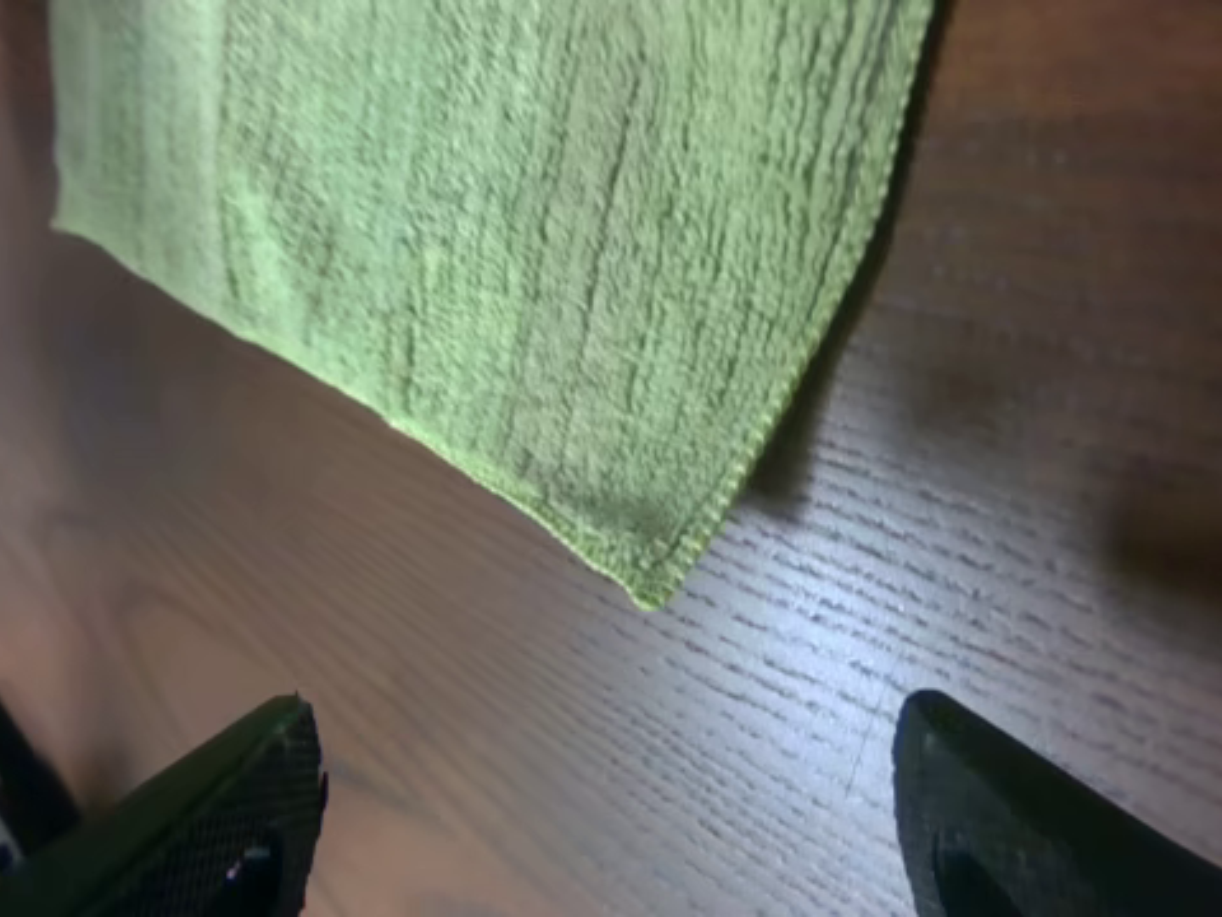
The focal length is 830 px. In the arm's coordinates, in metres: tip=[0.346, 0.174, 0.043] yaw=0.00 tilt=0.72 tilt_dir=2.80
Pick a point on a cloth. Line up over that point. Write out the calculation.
Cloth: pixel (515, 205)
Going straight down, the gripper lands at: (809, 614)
Error right in the image ≈ -0.063 m
Error up in the image ≈ 0.068 m
Image right, in the arm's axes = (cos(yaw), sin(yaw)) = (cos(0.00), sin(0.00)) = (1.000, 0.000)
Image up, in the arm's axes = (-sin(yaw), cos(yaw)) = (0.000, 1.000)
Move = error right × image right + error up × image up = -0.063 × (1.000, 0.000) + 0.068 × (0.000, 1.000) = (-0.063, 0.068) m
New position = tip + move = (0.346, 0.174) + (-0.063, 0.068) = (0.283, 0.242) m
Distance to move = √((-0.063)² + 0.068²) = 0.093 m
Lined up already (within 0.02 m)? 0.093 ≥ 0.02, so no
